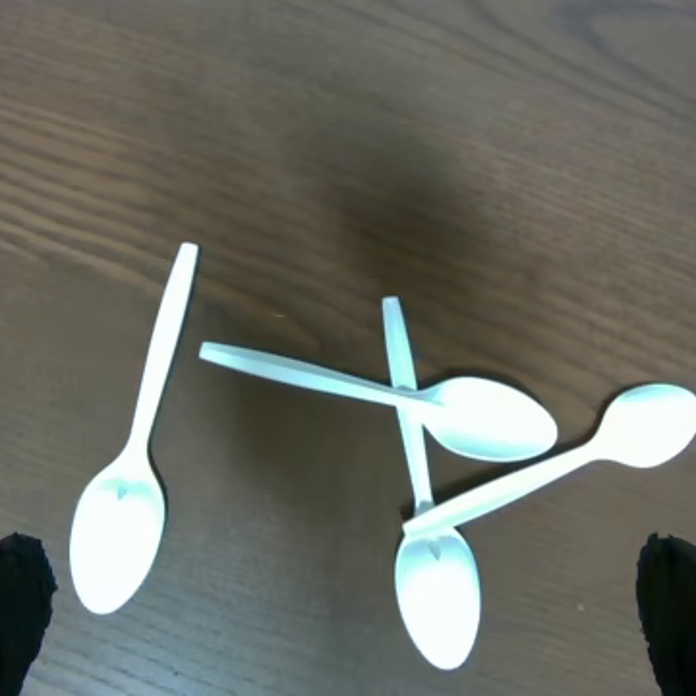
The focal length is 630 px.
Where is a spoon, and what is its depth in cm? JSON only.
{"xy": [120, 511], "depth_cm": 26.5}
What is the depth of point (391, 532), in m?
0.283
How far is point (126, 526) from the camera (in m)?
0.264
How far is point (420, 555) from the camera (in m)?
0.275
